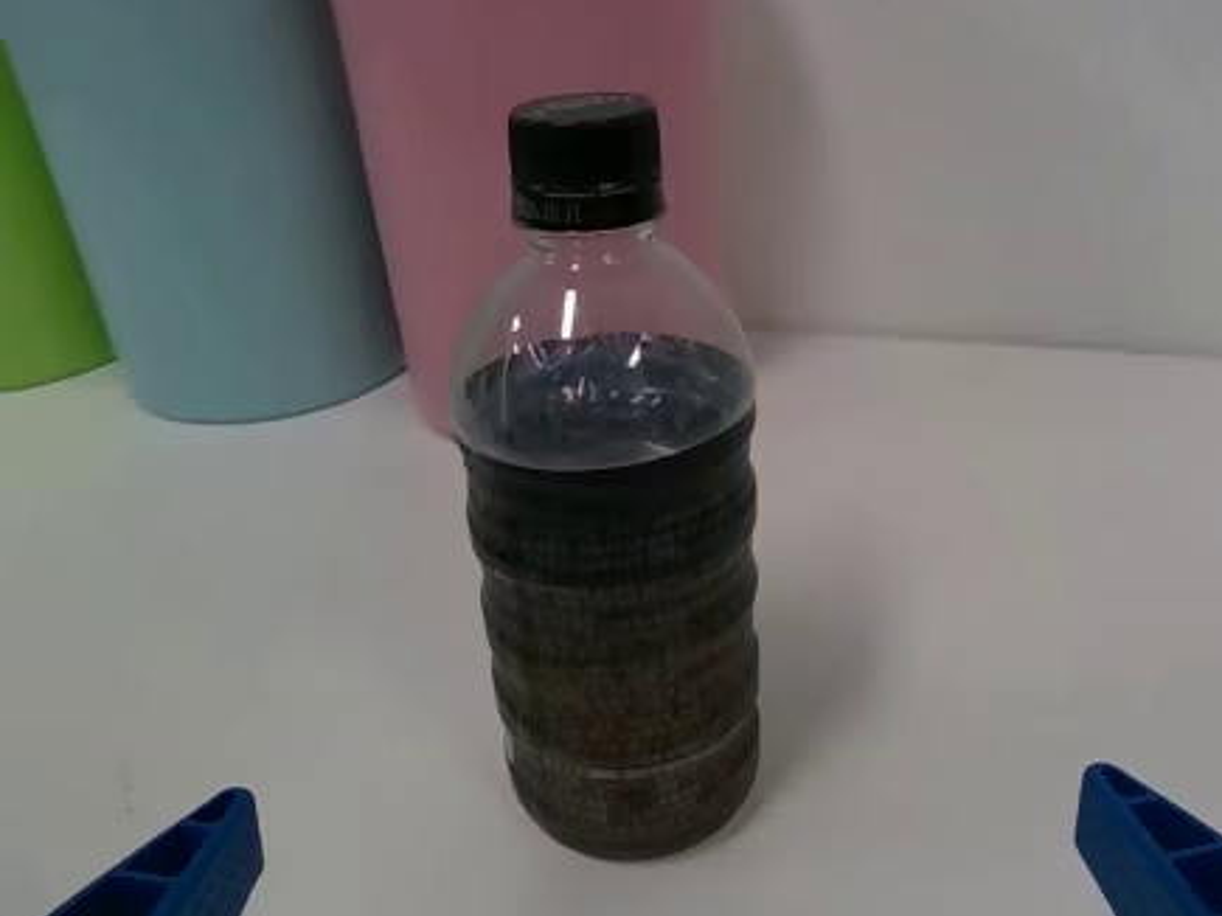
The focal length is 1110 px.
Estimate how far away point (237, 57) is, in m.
0.44
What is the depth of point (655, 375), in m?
0.23
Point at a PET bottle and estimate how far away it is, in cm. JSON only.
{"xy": [608, 515], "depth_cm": 23.0}
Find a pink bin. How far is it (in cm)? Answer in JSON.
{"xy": [560, 66], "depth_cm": 39.3}
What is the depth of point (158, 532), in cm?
43.8
